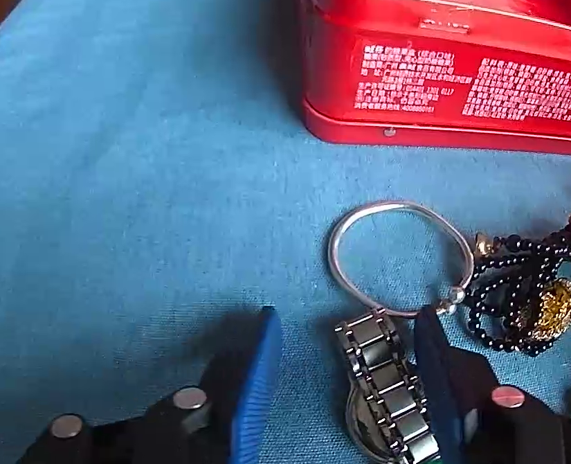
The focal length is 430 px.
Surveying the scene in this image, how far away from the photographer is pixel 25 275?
135mm

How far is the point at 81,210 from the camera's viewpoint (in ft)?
0.492

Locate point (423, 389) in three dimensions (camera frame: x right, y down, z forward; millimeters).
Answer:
(34, 41, 100)

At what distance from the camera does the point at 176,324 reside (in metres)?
0.128

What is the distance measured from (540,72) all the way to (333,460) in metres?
0.152

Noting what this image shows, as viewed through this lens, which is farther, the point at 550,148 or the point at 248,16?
the point at 248,16

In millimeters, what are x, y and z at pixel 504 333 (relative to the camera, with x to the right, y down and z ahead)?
(71, 35, 124)

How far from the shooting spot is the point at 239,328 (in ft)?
0.419

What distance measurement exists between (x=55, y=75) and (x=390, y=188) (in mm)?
184

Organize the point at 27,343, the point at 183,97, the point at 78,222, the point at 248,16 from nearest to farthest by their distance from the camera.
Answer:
the point at 27,343, the point at 78,222, the point at 183,97, the point at 248,16

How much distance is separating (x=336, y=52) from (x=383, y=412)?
0.114m

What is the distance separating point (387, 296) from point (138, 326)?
0.080 metres

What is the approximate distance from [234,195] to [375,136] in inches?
2.38

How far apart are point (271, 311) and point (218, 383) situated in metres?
0.036

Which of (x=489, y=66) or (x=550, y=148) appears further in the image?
(x=550, y=148)

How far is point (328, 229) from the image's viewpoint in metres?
0.147

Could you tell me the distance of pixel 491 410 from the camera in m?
0.070

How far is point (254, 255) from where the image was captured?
0.141 m

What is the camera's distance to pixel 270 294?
0.134m

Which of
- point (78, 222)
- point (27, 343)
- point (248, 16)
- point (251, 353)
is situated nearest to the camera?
point (251, 353)

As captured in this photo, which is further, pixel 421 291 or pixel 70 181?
pixel 70 181

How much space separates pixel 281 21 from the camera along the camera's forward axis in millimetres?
222

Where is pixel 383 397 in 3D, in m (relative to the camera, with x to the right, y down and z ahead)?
(0.025, 0.046, 0.108)
